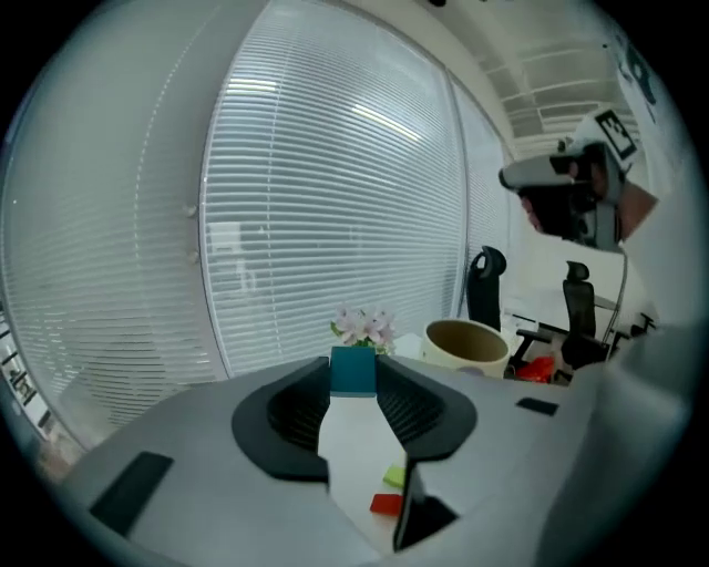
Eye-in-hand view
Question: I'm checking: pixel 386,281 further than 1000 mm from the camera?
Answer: no

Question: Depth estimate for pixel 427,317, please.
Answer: 754 mm, roughly.

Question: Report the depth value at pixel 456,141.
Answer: The camera is 671 mm from pixel 456,141.

